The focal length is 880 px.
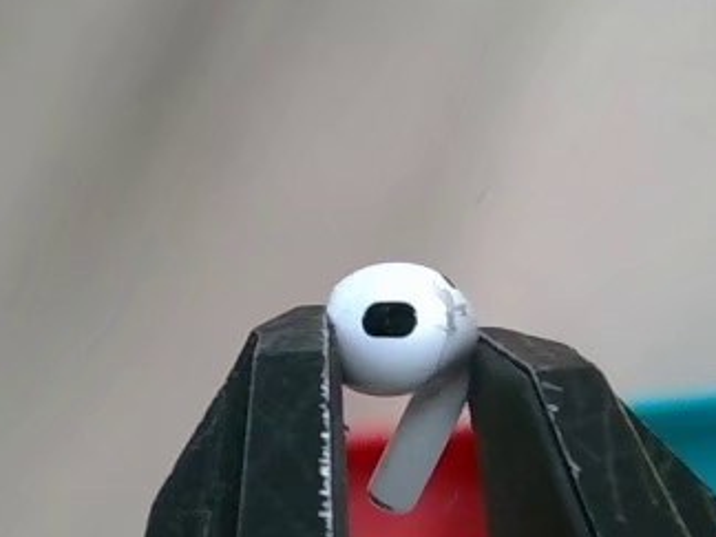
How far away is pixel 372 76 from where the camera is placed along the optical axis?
0.227 m

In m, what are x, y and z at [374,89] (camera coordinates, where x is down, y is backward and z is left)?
(-0.046, -0.226, -0.004)

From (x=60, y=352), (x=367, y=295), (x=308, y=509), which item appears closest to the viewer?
(x=308, y=509)

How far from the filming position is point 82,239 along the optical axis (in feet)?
0.706

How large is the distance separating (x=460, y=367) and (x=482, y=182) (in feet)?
0.388

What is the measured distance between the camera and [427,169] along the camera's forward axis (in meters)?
0.216

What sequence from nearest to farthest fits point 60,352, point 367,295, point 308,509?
point 308,509, point 367,295, point 60,352

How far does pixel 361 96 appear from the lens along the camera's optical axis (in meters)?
0.225

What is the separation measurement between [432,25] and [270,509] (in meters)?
0.189

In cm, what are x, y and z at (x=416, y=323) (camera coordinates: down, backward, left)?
(0.6, -9.6, -0.6)

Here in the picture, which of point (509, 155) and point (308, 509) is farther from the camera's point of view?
point (509, 155)

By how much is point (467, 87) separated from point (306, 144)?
0.143 ft

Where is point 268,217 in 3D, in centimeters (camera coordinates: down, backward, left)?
(-1.2, -21.4, 2.2)

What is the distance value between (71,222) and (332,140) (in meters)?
0.068

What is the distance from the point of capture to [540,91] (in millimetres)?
221

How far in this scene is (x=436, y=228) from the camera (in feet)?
0.688

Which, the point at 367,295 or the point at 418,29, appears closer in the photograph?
the point at 367,295

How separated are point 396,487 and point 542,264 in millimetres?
106

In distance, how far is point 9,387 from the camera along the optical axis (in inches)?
7.95

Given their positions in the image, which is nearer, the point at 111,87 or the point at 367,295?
the point at 367,295

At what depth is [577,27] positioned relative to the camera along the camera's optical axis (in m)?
0.227

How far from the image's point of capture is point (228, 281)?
0.683 feet

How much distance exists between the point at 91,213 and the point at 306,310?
13.9 centimetres
